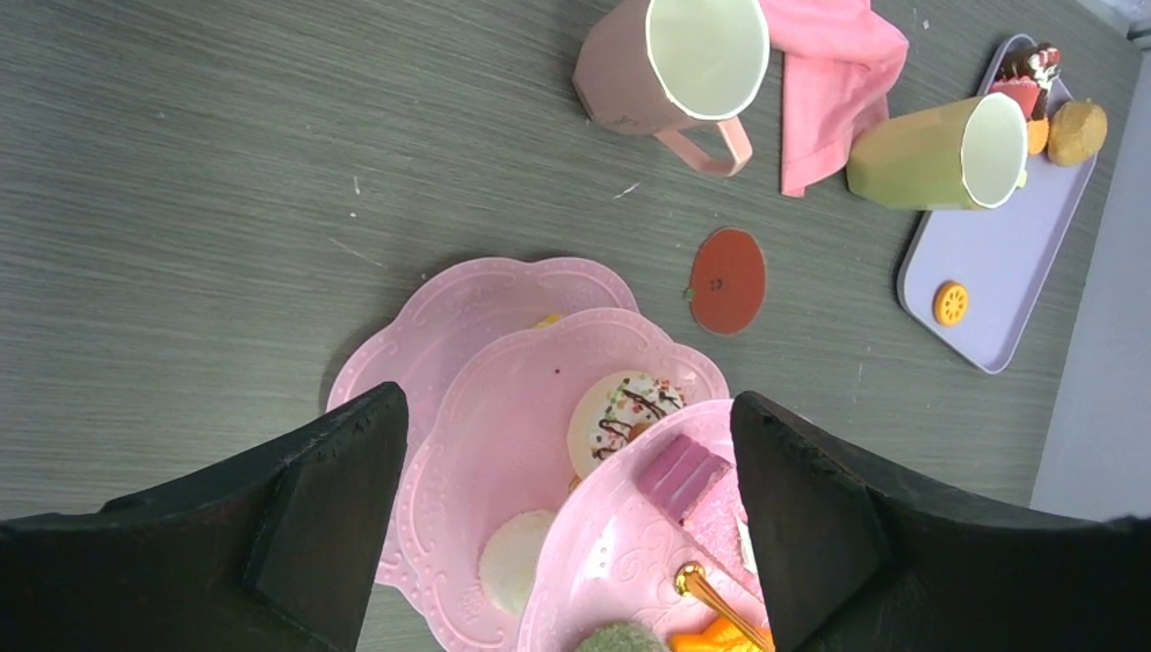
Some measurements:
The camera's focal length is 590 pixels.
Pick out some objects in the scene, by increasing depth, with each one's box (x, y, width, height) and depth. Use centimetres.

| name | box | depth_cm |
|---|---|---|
| pink scalloped plate | [517, 399, 250, 253] | 21.2 |
| gold spoon | [675, 561, 100, 91] | 22.9 |
| pink scalloped plate | [394, 308, 335, 344] | 29.7 |
| pink mug | [573, 0, 197, 177] | 36.3 |
| pink scalloped plate | [327, 258, 311, 352] | 37.8 |
| green cup | [847, 94, 180, 117] | 44.2 |
| pink cloth | [760, 0, 148, 197] | 48.0 |
| orange round slice | [688, 228, 79, 106] | 48.1 |
| orange round slice | [934, 281, 35, 46] | 59.8 |
| brown toy potato | [1048, 101, 60, 66] | 60.6 |
| purple tray | [899, 34, 198, 340] | 63.9 |

